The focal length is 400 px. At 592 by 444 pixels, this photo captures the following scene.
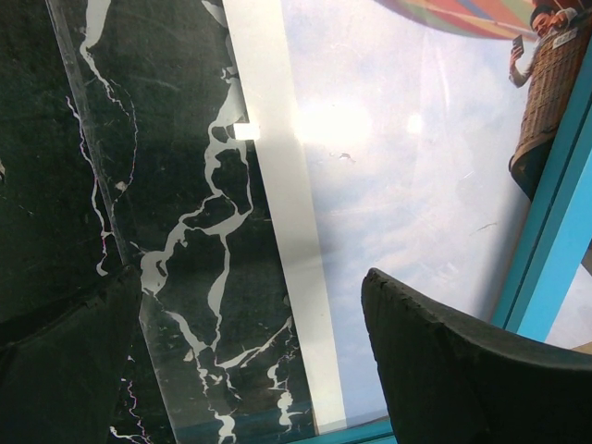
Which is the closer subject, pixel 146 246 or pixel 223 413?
pixel 146 246

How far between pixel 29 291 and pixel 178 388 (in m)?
0.084

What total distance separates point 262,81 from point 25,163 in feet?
0.262

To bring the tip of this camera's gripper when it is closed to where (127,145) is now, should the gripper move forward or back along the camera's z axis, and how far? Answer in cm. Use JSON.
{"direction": "back", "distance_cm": 2.2}

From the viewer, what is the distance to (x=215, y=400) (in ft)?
0.648

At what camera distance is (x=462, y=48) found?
0.469 ft

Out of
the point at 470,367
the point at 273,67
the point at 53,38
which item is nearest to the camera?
the point at 470,367

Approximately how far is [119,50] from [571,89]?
0.166 m

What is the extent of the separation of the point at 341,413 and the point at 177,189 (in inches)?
6.56

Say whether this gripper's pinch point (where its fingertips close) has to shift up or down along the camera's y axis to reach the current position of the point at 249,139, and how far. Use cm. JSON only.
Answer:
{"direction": "up", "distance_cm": 4.8}

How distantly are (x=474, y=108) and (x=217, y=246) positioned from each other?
0.110 metres

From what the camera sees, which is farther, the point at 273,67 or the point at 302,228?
the point at 302,228

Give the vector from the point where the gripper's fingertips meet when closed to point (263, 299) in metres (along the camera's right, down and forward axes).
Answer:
(0.003, 0.015, 0.026)

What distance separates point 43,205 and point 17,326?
0.058 meters

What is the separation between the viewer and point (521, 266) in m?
0.195

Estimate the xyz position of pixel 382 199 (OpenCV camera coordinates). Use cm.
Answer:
(3.4, -0.9, 16.5)

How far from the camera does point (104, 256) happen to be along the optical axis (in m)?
0.142

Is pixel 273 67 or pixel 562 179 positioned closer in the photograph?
pixel 273 67

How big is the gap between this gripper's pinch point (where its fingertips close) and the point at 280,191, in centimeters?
3.2

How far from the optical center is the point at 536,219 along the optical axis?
186 millimetres

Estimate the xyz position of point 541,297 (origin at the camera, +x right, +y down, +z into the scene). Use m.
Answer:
(0.111, 0.034, 0.192)

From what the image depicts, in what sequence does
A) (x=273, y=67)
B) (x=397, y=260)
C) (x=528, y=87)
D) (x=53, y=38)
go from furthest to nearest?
(x=397, y=260) > (x=528, y=87) > (x=273, y=67) > (x=53, y=38)

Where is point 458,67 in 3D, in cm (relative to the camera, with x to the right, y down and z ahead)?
(5.7, -5.4, 14.6)

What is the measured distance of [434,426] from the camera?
0.302 feet

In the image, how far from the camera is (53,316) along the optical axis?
0.088m

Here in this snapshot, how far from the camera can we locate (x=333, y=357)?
204 millimetres

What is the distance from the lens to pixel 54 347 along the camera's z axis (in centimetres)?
8.0
